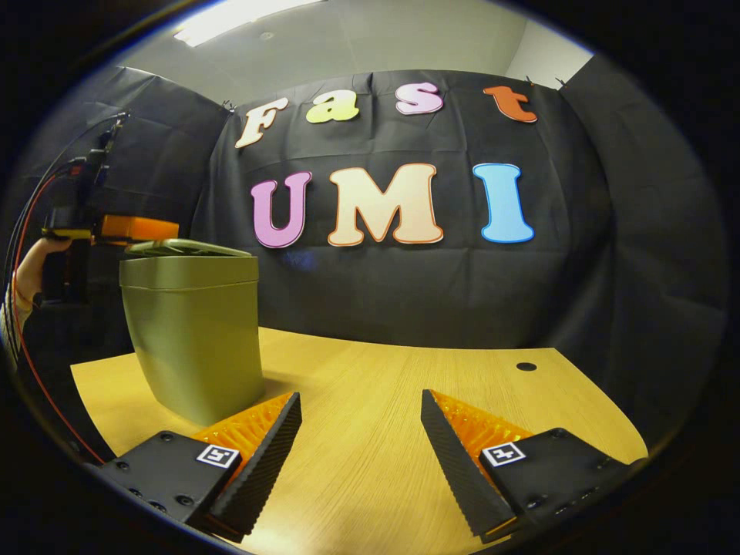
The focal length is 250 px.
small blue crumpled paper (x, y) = No small blue crumpled paper visible.
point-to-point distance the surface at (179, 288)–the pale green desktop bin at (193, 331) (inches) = 2.7
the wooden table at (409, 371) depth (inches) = 21.9
